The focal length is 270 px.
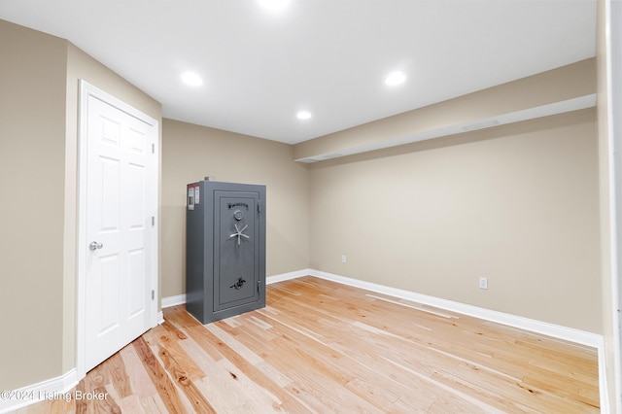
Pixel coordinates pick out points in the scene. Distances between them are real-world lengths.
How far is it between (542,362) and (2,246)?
4.10 m

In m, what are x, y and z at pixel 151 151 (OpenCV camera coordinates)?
(-1.74, -0.61, 2.89)

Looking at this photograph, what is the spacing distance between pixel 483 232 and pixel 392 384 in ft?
6.96

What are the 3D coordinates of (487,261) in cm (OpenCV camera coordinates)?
(207, 64, 312)

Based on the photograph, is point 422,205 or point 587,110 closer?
point 587,110

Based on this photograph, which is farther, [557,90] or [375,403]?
[557,90]

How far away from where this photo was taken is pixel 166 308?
351 centimetres

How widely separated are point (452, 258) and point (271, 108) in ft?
9.76

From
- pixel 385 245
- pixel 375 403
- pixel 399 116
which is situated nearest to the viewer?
pixel 375 403

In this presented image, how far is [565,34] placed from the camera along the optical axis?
6.37 ft

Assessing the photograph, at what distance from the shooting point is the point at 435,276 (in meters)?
3.53

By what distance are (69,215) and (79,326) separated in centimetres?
84

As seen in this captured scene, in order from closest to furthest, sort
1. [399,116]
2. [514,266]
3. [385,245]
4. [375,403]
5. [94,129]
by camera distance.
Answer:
[375,403], [94,129], [514,266], [399,116], [385,245]

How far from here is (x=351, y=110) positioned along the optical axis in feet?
11.1

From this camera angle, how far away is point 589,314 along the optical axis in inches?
98.5

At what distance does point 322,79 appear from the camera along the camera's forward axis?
260 cm

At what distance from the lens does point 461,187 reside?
333 centimetres

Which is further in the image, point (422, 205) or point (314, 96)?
point (422, 205)

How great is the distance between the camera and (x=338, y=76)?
254 centimetres

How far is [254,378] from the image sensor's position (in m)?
2.02

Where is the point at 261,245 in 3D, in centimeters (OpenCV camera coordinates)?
(-67, 52, 360)

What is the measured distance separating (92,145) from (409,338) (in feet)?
11.0

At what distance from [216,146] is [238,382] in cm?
324
